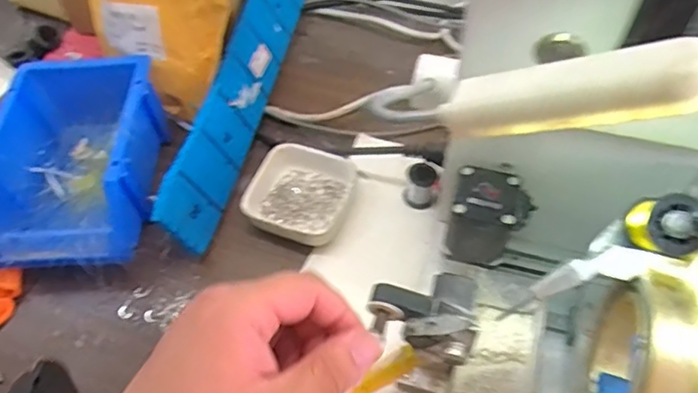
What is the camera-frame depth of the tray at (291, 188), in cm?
48.6
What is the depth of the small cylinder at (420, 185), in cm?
48.2
